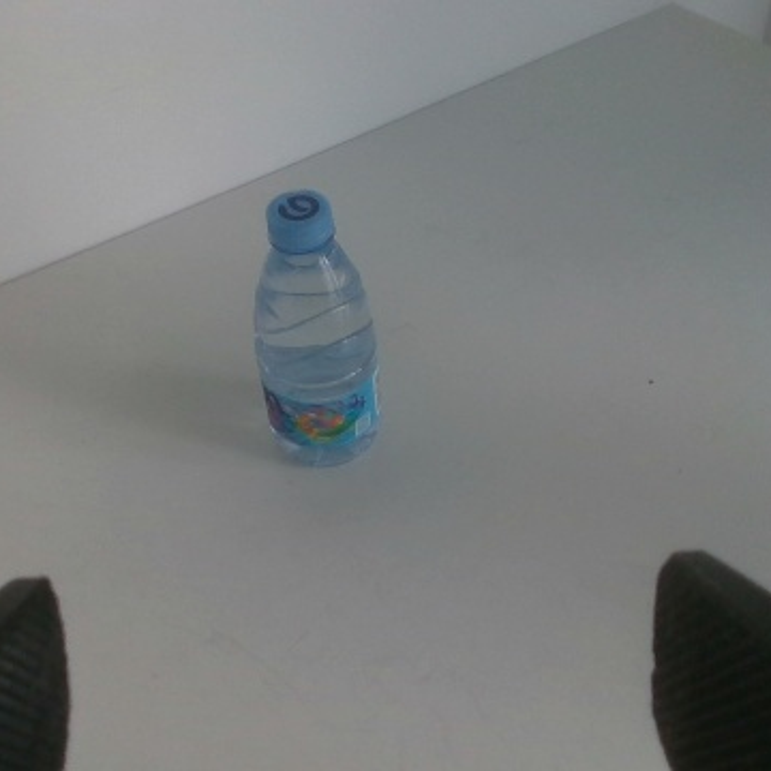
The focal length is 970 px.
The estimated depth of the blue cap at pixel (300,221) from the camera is 44.1 centimetres.
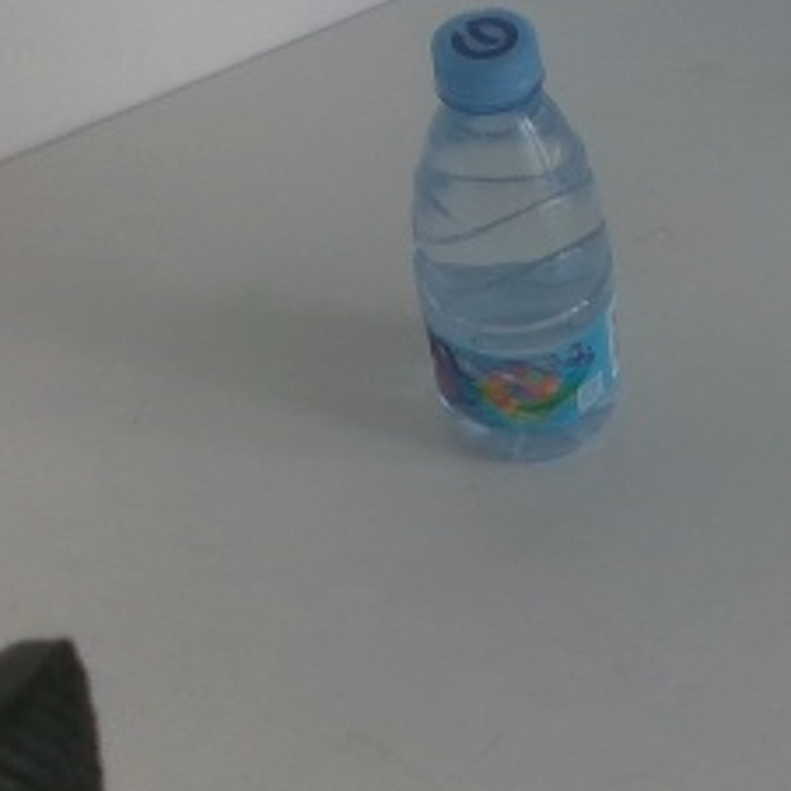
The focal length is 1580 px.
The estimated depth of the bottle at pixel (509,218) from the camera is 47.4 centimetres.
